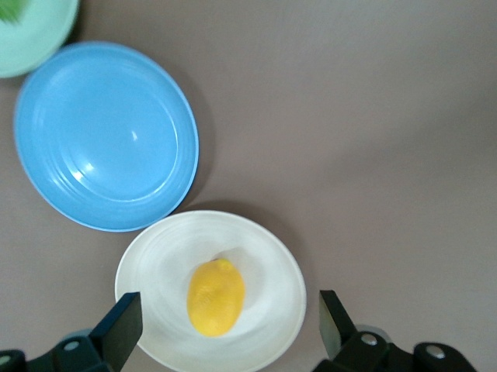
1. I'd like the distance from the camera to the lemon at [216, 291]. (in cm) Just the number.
30
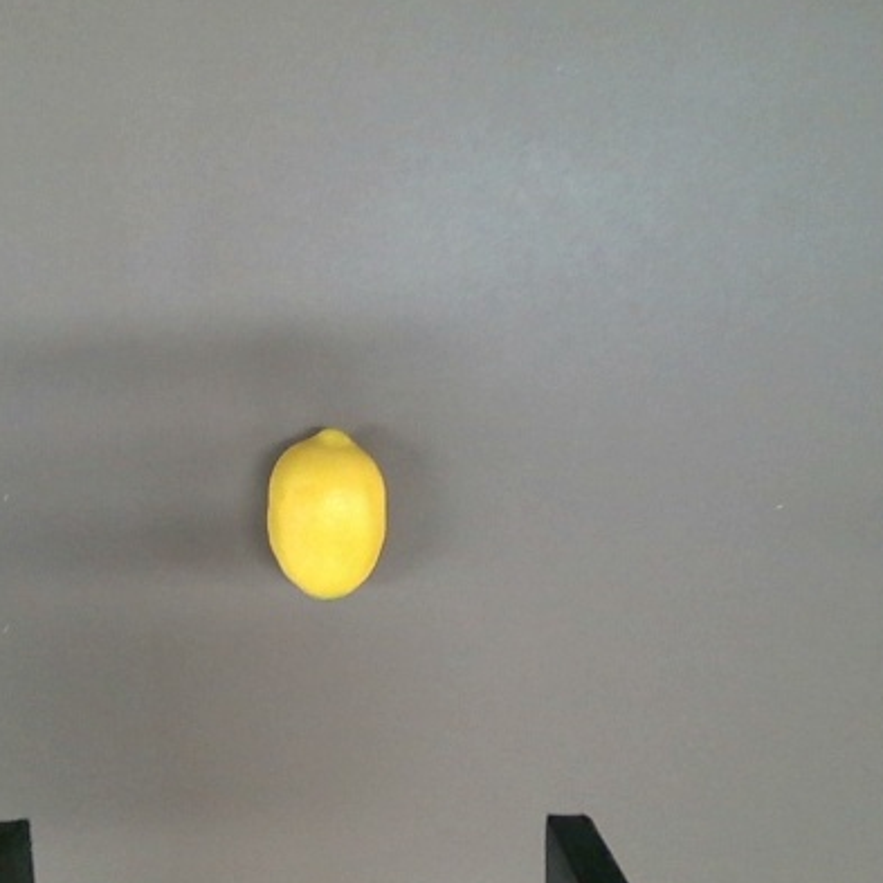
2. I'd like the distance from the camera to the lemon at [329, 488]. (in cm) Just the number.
44
